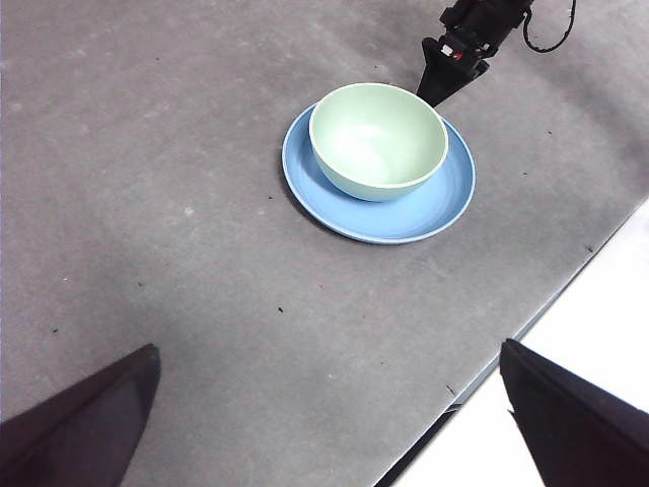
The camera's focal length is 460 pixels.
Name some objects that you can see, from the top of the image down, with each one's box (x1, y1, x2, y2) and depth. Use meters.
- light green bowl: [309, 83, 448, 201]; 0.509 m
- blue plate: [283, 106, 476, 245]; 0.464 m

